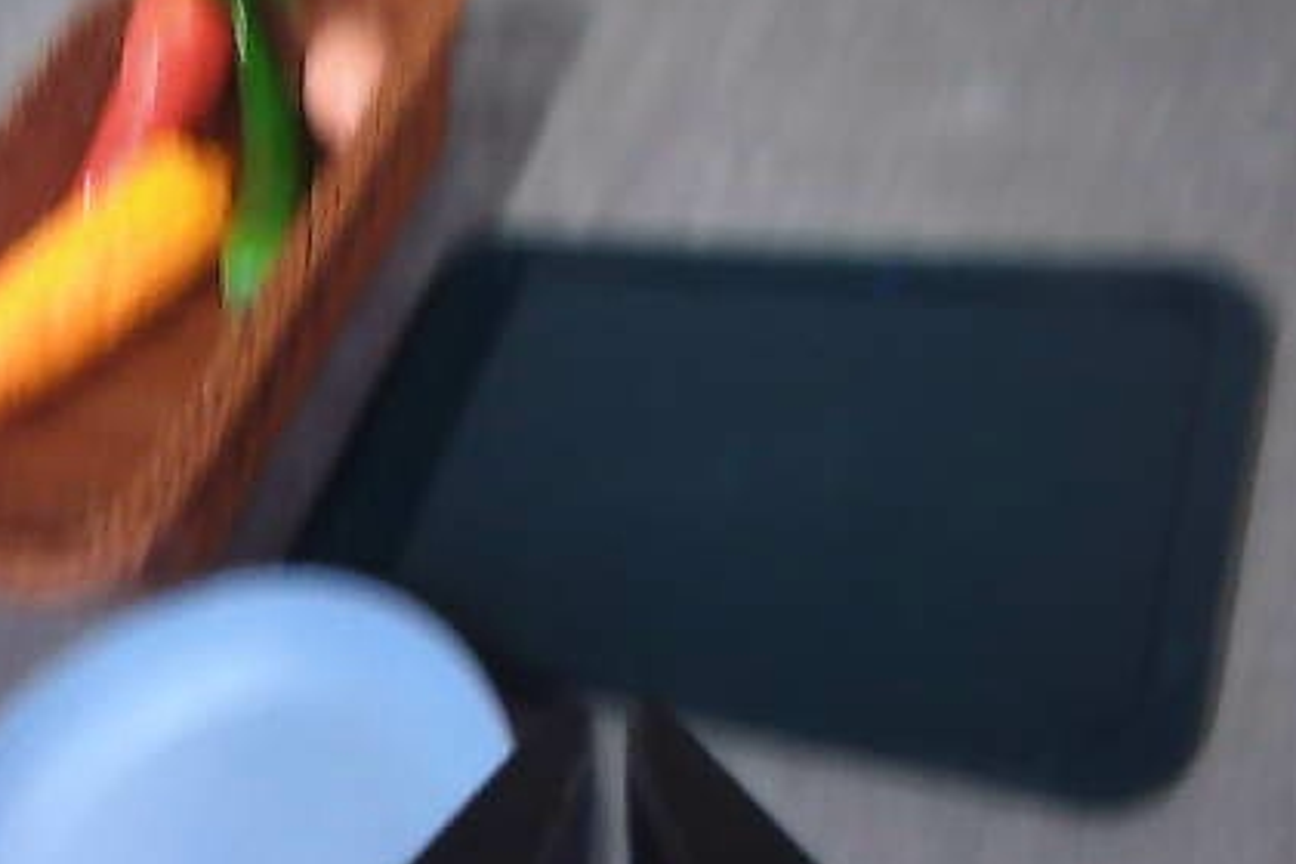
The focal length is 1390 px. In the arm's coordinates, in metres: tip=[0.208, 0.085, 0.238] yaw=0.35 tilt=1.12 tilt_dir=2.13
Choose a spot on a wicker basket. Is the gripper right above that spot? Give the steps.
Wicker basket: at (189, 421)
Spot straight below the gripper: below the picture
Offset right in the picture ≈ -0.196 m
Offset up in the picture ≈ 0.208 m
Picture right, in the arm's axes = (cos(yaw), sin(yaw)) = (cos(0.35), sin(0.35)) = (0.939, 0.343)
Picture up, in the arm's axes = (-sin(yaw), cos(yaw)) = (-0.343, 0.939)
Move = offset right × picture right + offset up × picture up = -0.196 × (0.939, 0.343) + 0.208 × (-0.343, 0.939) = (-0.255, 0.128) m
Goal = tip + move = (0.208, 0.085) + (-0.255, 0.128) = (-0.047, 0.213) m
Distance to move = √((-0.255)² + 0.128²) = 0.285 m
Lined up (within 0.02 m)? 0.285 ≥ 0.02, so no
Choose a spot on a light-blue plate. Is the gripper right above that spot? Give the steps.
Light-blue plate: at (211, 785)
Spot straight below the gripper: below the picture
Offset right in the picture ≈ -0.211 m
Offset up in the picture ≈ 0.122 m
Picture right, in the arm's axes = (cos(yaw), sin(yaw)) = (cos(0.35), sin(0.35)) = (0.939, 0.343)
Picture up, in the arm's axes = (-sin(yaw), cos(yaw)) = (-0.343, 0.939)
Move = offset right × picture right + offset up × picture up = -0.211 × (0.939, 0.343) + 0.122 × (-0.343, 0.939) = (-0.240, 0.042) m
Goal = tip + move = (0.208, 0.085) + (-0.240, 0.042) = (-0.032, 0.127) m
Distance to move = √((-0.240)² + 0.042²) = 0.244 m
Lined up (within 0.02 m)? 0.244 ≥ 0.02, so no
